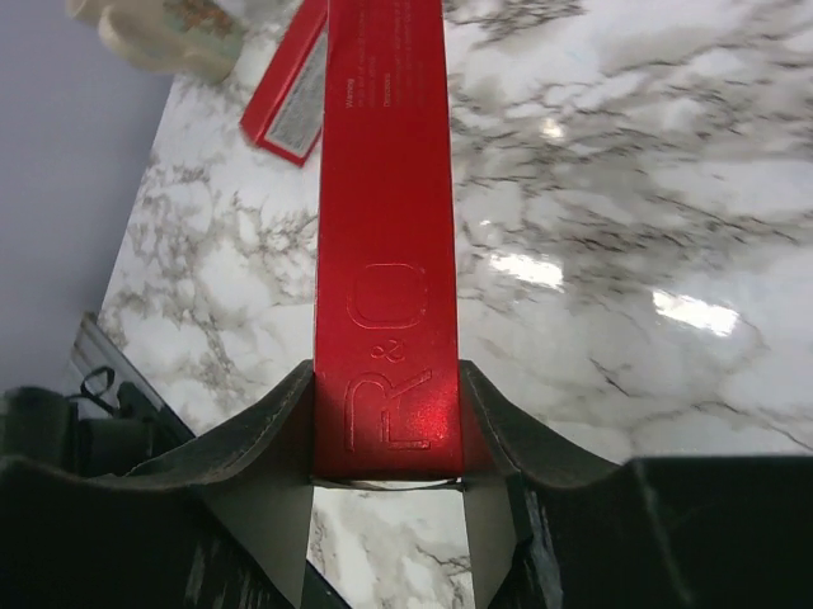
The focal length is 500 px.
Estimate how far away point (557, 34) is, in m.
0.28
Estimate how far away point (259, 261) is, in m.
0.43
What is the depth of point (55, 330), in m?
0.66
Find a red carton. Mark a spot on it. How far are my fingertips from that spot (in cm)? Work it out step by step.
Where the fingertips would meet: at (389, 373), depth ~ 14.9 cm
Red carton: at (388, 387), depth ~ 13.2 cm
Forward = object depth - fingertip depth = 13.2 - 14.9 = -1.7 cm
Right of the fingertips ~ 0.0 cm
Down from the fingertips ~ 0.2 cm
Total distance = sqrt(forward**2 + right**2 + down**2) = sqrt((-1.7)**2 + 0.0**2 + 0.2**2) = 1.7 cm
